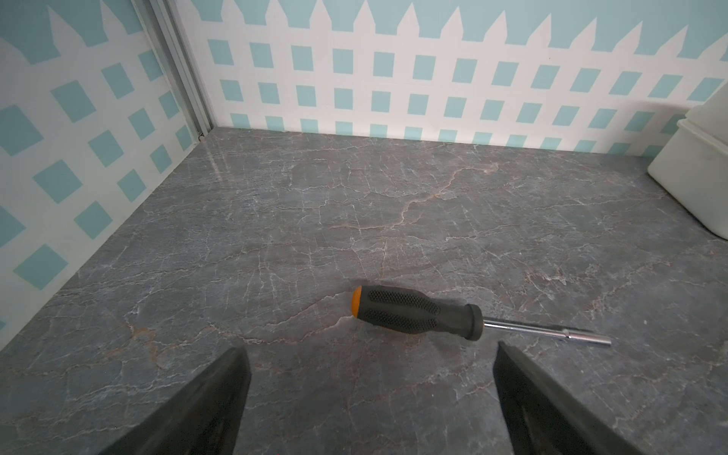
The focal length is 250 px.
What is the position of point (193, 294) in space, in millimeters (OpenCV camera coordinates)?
(-143, 56, 209)

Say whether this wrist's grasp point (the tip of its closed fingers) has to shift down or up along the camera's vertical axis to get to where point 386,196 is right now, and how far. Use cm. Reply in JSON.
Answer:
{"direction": "up", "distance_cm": 7.9}

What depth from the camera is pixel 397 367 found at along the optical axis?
7.07 inches

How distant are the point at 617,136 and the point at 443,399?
51.5 cm

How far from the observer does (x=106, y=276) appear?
0.712 ft

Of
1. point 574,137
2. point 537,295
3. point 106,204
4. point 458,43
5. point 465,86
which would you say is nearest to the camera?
point 537,295

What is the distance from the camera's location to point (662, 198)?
0.334 m

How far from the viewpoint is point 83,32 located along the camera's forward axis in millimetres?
260

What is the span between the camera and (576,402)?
0.068 m

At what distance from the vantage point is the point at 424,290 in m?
0.224

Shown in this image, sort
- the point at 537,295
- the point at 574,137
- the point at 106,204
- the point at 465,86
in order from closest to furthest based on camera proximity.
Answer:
1. the point at 537,295
2. the point at 106,204
3. the point at 465,86
4. the point at 574,137

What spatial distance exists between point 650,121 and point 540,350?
462 millimetres

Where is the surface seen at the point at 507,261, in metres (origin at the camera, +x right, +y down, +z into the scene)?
(0.137, 0.036, 0.249)

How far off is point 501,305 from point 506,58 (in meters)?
0.332

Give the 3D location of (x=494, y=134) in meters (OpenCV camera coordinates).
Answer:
(0.216, -0.140, 0.435)

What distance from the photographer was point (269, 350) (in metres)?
0.183

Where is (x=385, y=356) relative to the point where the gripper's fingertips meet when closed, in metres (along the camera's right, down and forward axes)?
(0.013, 0.041, 0.089)

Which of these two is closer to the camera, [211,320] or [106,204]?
[211,320]

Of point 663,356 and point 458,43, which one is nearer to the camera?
point 663,356

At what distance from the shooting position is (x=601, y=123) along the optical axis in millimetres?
416

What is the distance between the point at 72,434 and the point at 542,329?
31.3cm

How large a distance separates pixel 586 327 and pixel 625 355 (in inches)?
1.07

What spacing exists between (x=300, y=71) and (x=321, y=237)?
265mm

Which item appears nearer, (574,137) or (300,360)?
(300,360)

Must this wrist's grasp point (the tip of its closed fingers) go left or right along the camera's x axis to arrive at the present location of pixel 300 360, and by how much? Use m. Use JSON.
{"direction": "left", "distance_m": 0.048}

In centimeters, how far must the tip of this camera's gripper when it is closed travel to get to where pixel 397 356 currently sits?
10.1

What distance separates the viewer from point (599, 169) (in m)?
0.374
